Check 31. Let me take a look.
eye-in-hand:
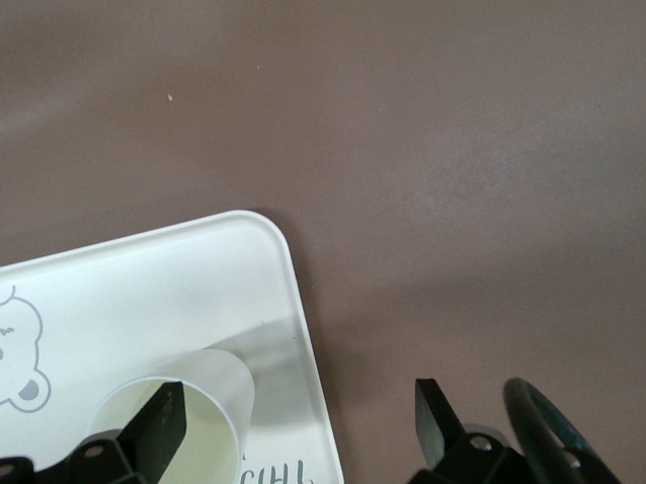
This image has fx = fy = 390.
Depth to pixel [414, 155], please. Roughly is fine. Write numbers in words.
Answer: Twenty-six centimetres
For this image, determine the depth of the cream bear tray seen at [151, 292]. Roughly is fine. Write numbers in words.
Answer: Twenty-seven centimetres
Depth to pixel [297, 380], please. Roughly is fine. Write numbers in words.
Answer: Twenty-seven centimetres
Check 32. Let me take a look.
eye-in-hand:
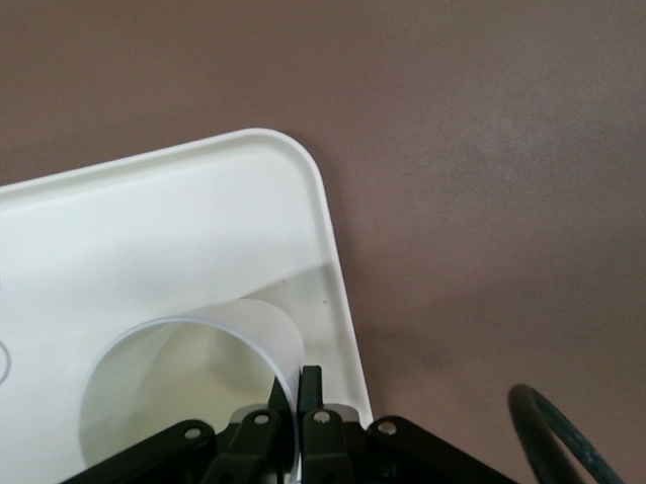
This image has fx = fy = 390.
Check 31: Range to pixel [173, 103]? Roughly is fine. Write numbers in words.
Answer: Twenty-seven centimetres
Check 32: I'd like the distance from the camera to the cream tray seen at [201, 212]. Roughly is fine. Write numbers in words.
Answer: Twenty centimetres
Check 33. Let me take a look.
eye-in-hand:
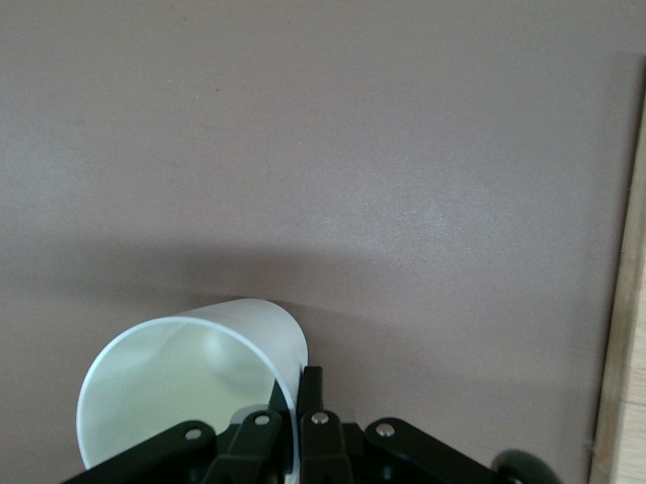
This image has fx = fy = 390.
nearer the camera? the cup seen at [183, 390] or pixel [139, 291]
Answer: The cup seen at [183, 390]
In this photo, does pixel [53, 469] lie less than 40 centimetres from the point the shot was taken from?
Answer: Yes
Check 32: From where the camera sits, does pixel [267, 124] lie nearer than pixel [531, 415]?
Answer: No
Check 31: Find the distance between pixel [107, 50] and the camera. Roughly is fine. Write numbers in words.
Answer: Twenty-seven centimetres
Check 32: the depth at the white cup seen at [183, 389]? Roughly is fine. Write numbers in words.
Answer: Eighteen centimetres
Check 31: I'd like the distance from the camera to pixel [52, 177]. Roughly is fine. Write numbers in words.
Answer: Twenty-seven centimetres
